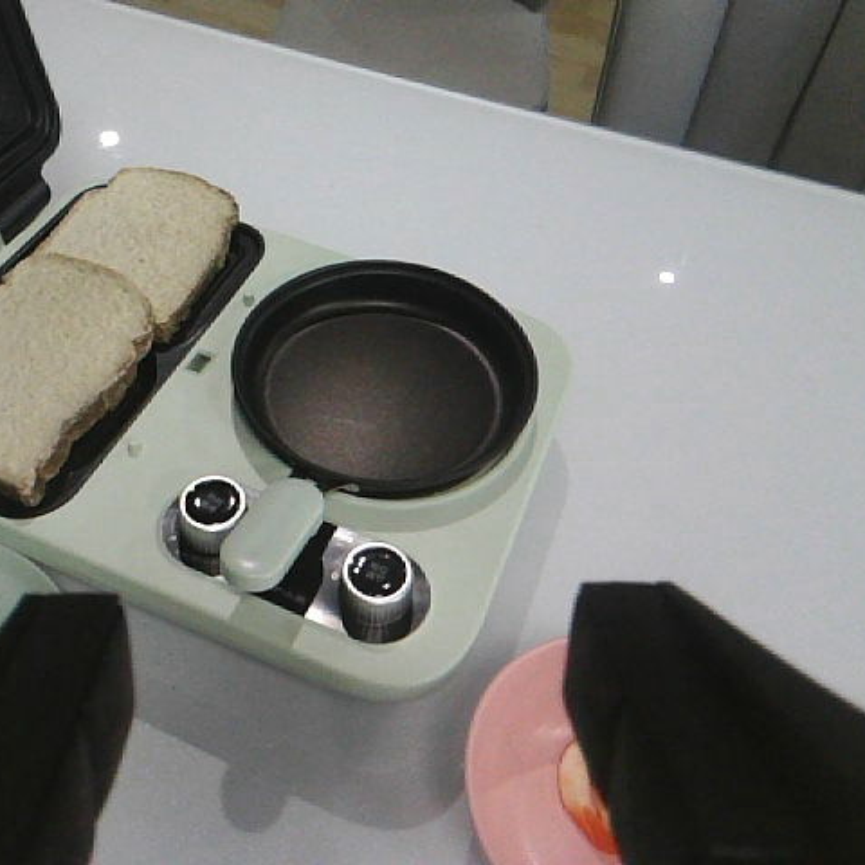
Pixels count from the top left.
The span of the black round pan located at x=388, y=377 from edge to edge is 16.1 centimetres.
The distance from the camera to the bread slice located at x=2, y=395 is 45.2 centimetres.
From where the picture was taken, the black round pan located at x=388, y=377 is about 49.9 centimetres away.
